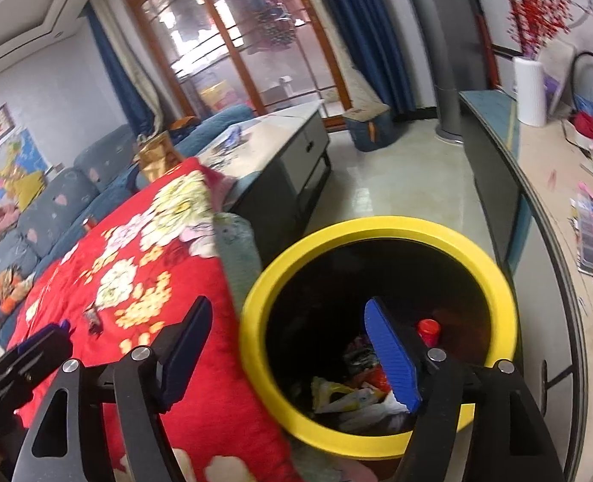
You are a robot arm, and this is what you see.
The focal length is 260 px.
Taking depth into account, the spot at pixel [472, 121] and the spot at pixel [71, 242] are 259 cm apart.
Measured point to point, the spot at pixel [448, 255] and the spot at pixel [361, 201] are 101 cm apart.
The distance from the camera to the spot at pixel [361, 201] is 125 cm.
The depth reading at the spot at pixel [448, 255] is 27 cm.
